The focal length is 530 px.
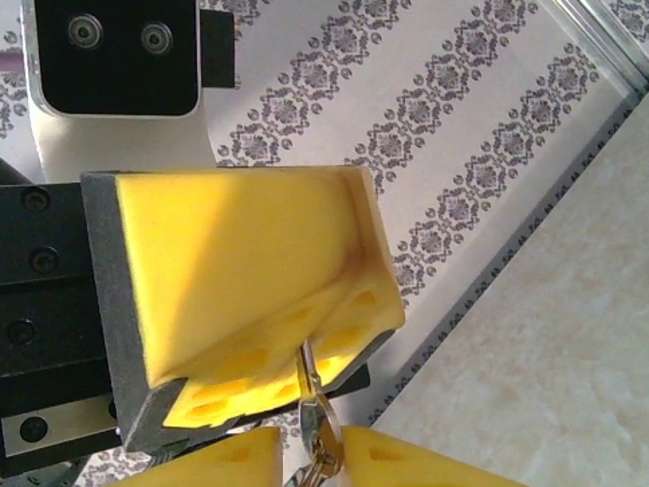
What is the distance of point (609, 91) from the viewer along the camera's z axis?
762 millimetres

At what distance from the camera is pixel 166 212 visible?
3.04 inches

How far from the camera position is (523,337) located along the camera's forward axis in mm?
564

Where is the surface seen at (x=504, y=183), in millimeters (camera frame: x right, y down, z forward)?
(254, -85, 751)

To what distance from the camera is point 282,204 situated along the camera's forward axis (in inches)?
2.95

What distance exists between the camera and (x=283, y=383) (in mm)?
104

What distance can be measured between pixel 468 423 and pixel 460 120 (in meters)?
0.401

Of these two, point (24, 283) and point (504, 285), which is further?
point (504, 285)

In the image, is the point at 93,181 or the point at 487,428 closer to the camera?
the point at 93,181

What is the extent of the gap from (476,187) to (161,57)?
2.146ft

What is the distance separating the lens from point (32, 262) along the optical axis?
12.0 cm

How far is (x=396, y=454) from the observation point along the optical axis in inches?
3.11

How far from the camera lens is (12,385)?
0.120m

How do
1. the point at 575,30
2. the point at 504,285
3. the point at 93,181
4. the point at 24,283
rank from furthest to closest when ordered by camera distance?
the point at 575,30
the point at 504,285
the point at 24,283
the point at 93,181

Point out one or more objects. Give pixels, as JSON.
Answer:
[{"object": "key", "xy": [313, 440]}]

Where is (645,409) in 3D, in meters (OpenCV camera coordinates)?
(0.241, 0.125, 0.398)

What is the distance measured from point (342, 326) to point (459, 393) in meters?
0.537

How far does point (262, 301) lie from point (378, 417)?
0.647 metres
